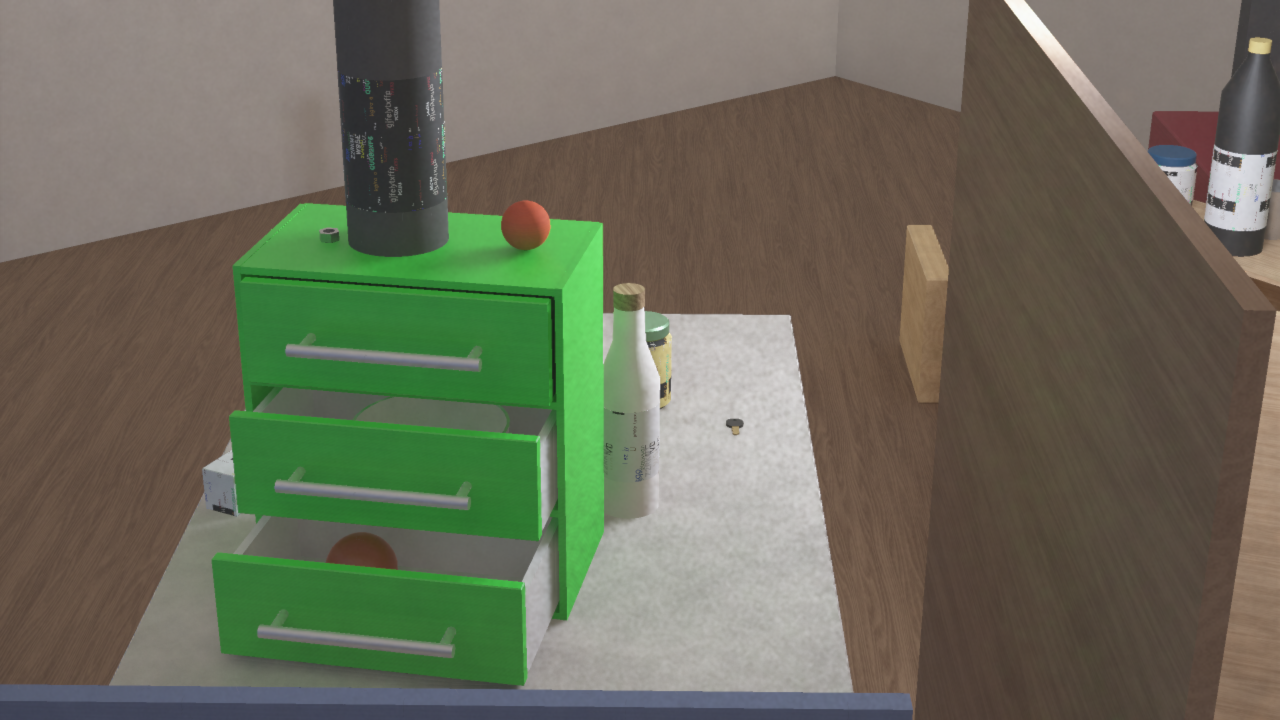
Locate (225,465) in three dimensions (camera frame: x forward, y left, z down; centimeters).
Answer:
(180.6, 40.9, 10.4)

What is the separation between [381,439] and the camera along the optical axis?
152.3 centimetres

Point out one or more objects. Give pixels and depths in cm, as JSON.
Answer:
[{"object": "bottle", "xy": [630, 411], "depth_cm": 175.7}]

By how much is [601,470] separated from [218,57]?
11.334 ft

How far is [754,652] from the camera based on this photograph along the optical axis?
1584 millimetres

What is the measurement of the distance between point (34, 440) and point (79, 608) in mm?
707

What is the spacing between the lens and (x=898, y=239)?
4.868 meters

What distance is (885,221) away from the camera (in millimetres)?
5001

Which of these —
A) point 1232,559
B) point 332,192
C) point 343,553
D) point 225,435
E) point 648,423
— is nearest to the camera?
point 1232,559

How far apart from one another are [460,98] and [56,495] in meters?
2.248

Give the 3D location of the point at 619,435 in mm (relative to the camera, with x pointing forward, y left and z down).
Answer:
(1769, 20, 73)

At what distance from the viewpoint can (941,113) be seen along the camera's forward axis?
5.979 m

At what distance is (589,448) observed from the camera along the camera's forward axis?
5.487 ft

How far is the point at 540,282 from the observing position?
1518mm

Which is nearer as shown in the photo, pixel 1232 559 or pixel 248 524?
pixel 1232 559

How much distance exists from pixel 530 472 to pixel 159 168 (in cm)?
362.8

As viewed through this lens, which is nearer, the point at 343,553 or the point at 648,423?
the point at 343,553

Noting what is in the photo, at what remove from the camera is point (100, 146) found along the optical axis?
4.757 metres
